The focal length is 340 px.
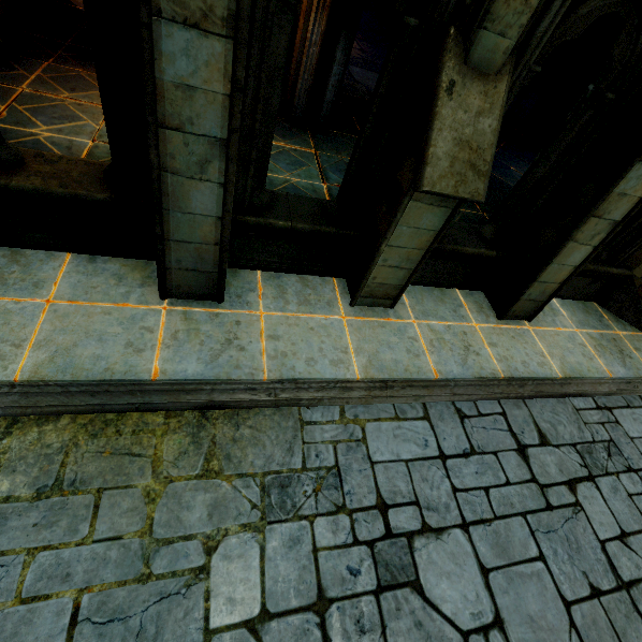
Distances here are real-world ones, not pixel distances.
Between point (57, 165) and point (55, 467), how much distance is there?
307 centimetres

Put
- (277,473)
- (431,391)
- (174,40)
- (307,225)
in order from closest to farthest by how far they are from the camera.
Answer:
(174,40) < (277,473) < (307,225) < (431,391)

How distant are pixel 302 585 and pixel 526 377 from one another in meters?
4.00

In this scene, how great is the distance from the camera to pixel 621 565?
12.9ft

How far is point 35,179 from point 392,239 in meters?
3.80

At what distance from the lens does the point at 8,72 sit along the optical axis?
5100 millimetres

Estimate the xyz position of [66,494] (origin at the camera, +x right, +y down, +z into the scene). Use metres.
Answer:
(-2.16, 1.47, 2.98)

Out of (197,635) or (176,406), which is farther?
(176,406)

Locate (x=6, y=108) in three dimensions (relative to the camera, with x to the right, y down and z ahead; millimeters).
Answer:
(-4179, -2826, 4597)

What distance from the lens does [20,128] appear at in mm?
4414

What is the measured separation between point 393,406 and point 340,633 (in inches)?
88.9

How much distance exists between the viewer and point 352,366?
4240 mm

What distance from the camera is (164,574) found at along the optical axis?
2.83 meters

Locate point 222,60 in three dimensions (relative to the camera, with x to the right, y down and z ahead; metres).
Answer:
(-0.74, -1.97, 2.58)

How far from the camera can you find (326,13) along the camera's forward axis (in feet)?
17.8

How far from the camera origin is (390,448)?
4.03m

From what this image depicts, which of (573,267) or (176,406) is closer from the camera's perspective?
(176,406)

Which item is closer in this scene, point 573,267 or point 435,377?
point 435,377

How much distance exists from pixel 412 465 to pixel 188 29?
4.52m

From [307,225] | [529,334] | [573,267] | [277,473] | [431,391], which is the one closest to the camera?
[277,473]

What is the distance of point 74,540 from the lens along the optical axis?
281cm

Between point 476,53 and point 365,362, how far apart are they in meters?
3.30

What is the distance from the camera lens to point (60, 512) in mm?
2895
